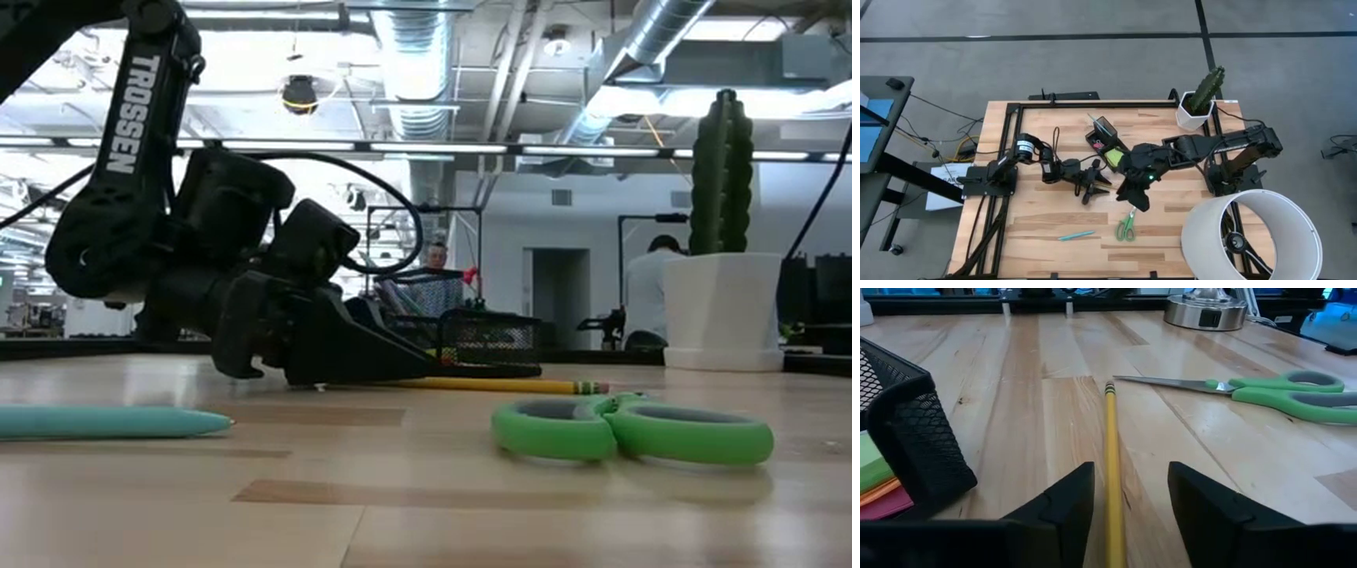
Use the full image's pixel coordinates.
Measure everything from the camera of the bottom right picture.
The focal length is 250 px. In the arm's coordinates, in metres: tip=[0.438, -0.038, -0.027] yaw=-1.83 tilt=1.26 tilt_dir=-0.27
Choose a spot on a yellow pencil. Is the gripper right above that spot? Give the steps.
Yellow pencil: pixel (1112, 459)
Spot straight below the gripper: (1130, 497)
Gap right in the picture ~ -0.009 m
Gap up in the picture ~ 0.020 m
Picture right, in the arm's axes = (cos(yaw), sin(yaw)) = (cos(-1.83), sin(-1.83)) = (-0.256, -0.967)
Picture up, in the arm's axes = (-sin(yaw), cos(yaw)) = (0.967, -0.256)
Move = gap right * picture right + gap up * picture up = -0.009 * (-0.256, -0.967) + 0.020 * (0.967, -0.256) = (0.022, 0.004) m
New position = tip + move = (0.438, -0.038) + (0.022, 0.004) = (0.460, -0.034) m
Length of the move = sqrt(0.022**2 + 0.004**2) = 0.022 m
Lined up (within 0.02 m)? 0.022 >= 0.02, so no
